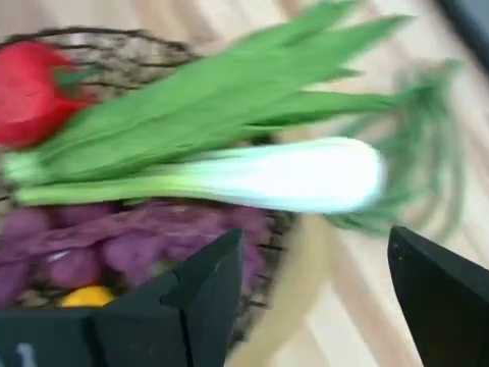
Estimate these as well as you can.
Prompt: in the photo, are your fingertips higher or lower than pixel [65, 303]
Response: Higher

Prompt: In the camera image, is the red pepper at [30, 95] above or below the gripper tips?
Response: Above

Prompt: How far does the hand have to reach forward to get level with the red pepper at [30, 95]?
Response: Roughly 0.146 meters

